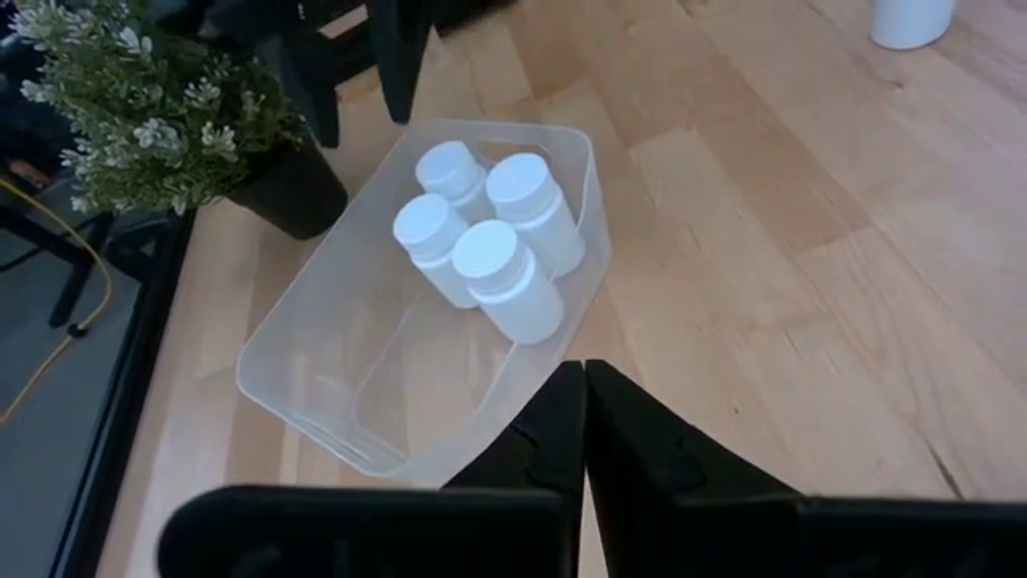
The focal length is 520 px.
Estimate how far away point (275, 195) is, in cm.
39.6
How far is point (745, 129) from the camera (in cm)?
33.5
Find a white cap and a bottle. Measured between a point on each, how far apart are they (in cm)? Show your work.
White cap: pixel (429, 225), depth ≈ 28.8 cm
Bottle: pixel (511, 288), depth ≈ 26.5 cm
Offset across the image ≈ 5.7 cm
Depth offset = 28.8 − 26.5 = 2.3 cm
Total distance = √(offset across the image² + depth offset²) = √(5.7² + 2.3²) = 6.1 cm
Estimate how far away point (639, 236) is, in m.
0.32
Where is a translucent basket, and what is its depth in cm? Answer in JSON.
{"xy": [390, 371], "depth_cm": 33.7}
